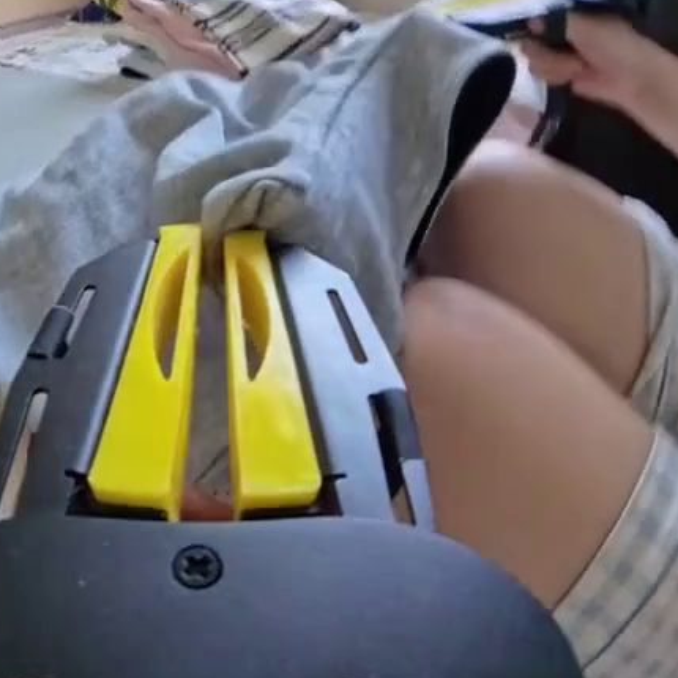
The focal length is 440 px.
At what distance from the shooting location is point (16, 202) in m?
0.295

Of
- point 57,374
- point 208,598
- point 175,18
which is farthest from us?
point 175,18

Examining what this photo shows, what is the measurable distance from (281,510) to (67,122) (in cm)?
74.2

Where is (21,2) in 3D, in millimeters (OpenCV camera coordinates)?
(-1632, -1756, 1440)

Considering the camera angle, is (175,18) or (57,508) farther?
(175,18)

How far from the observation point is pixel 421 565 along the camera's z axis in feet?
0.194

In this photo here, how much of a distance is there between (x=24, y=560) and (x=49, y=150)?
0.643 m

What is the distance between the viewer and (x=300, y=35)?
707 mm

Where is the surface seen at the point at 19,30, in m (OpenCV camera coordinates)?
(-1.530, -1.483, 1.401)

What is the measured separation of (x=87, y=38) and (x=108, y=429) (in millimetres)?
1815

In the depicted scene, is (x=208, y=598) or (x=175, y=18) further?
(x=175, y=18)

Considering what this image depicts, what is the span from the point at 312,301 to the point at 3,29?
8.460 feet

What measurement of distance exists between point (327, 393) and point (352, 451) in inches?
0.48

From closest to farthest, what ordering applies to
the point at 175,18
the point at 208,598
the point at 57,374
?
the point at 208,598
the point at 57,374
the point at 175,18

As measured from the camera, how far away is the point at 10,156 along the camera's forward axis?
1.538ft

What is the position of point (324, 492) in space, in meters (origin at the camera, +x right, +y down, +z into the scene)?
(-0.001, 0.025, 0.073)

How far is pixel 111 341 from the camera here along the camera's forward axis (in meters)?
0.079

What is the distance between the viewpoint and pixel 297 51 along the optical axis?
2.371 ft

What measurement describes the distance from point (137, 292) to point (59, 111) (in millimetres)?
770

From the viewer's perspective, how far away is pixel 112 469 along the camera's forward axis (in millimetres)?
64

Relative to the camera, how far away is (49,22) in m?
1.525

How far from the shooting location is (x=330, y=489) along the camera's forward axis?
0.236 feet
